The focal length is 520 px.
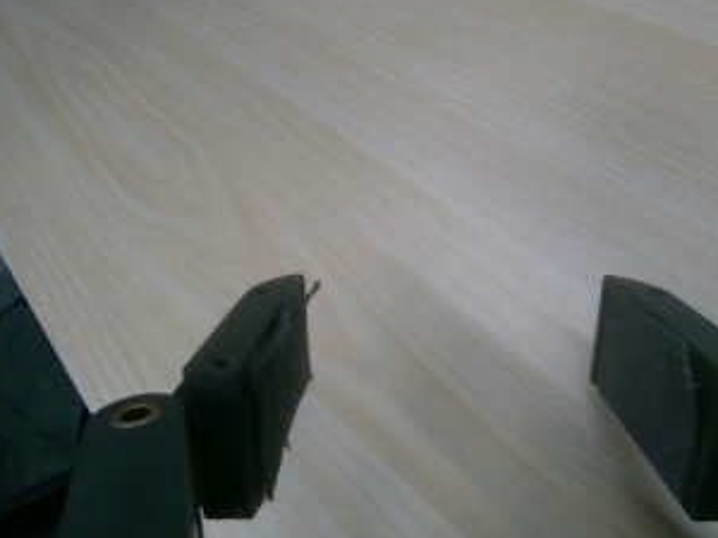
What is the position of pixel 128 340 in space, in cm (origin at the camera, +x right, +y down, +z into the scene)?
(-6.9, 2.2, 16.2)

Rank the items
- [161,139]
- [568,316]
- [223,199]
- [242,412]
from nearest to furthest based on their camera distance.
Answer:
[242,412] < [568,316] < [223,199] < [161,139]

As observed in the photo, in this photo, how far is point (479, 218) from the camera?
138 mm

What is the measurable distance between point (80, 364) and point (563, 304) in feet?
0.467

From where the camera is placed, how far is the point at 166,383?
150 mm

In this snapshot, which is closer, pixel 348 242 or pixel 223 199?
pixel 348 242

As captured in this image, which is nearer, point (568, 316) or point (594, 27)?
point (568, 316)

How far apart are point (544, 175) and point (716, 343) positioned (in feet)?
0.258

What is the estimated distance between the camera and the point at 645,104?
0.441 ft

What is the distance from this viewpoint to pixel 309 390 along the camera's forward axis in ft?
0.441

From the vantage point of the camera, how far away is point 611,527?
0.323 ft

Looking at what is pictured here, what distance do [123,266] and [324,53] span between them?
0.100 m

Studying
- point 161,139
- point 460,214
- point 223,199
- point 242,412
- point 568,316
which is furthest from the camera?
point 161,139

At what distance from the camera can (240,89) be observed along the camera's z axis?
7.67 inches

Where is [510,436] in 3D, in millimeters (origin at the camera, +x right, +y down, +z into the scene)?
(34, 37, 112)

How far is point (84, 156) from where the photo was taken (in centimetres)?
21.0

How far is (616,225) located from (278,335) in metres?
0.089

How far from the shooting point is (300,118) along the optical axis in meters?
0.178

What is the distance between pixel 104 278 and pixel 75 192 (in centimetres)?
4.6

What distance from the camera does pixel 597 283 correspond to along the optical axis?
119 millimetres

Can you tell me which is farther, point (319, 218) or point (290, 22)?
point (290, 22)

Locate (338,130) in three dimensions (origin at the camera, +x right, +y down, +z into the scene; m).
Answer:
(-0.006, -0.045, 0.169)

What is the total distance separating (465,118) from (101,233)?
12.9 centimetres
